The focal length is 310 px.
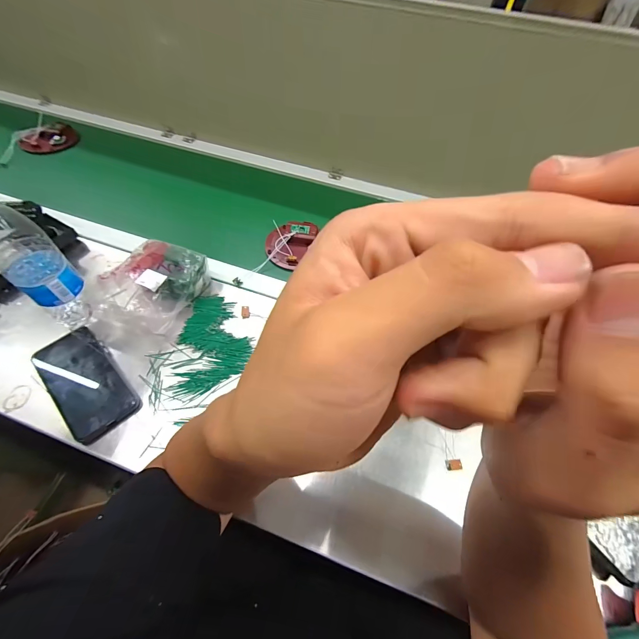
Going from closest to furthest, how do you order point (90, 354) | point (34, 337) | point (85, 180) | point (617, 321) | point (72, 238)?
1. point (617, 321)
2. point (90, 354)
3. point (34, 337)
4. point (72, 238)
5. point (85, 180)

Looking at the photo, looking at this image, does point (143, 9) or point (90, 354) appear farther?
point (143, 9)

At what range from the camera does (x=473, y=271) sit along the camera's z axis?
0.064m

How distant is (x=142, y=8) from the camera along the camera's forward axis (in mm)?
708

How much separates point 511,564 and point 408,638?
0.768 ft

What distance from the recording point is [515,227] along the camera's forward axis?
3.06 inches

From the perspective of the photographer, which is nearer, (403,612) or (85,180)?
(403,612)

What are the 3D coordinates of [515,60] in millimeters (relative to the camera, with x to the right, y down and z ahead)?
(334, -438, 521)

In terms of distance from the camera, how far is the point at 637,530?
0.349 m

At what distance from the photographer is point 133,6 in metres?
0.693

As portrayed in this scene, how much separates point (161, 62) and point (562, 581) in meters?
1.169

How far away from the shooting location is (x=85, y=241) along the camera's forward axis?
59.1cm

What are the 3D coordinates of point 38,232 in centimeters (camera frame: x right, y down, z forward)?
(-34.9, -10.9, 39.0)

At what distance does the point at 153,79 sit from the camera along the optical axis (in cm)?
80.1

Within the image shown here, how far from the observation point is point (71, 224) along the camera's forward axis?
58.5cm

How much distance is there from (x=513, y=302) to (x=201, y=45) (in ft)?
3.687

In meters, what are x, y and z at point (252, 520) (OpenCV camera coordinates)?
(-0.088, 0.267, 0.413)

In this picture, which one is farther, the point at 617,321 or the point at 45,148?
the point at 45,148

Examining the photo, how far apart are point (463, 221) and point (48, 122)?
3.507 feet

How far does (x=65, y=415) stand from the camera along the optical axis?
398 mm

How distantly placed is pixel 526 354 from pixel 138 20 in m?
1.050

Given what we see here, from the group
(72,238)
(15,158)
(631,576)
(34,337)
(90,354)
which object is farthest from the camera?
(15,158)

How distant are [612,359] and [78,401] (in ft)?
1.725
